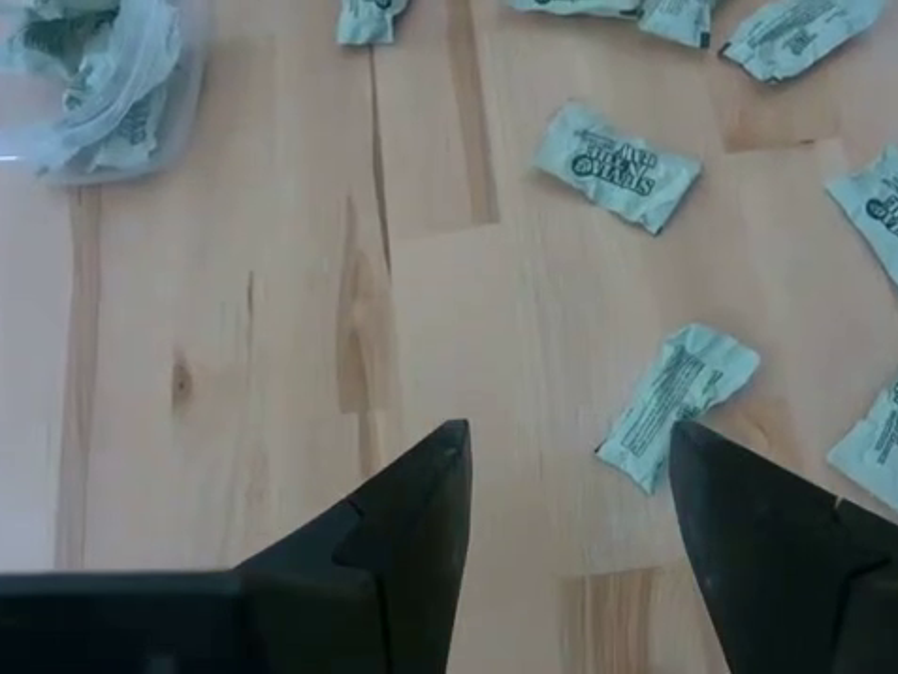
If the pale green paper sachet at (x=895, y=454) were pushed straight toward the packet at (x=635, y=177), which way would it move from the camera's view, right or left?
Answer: left
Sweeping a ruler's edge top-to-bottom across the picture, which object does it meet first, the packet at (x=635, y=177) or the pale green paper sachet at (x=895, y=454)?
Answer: the packet
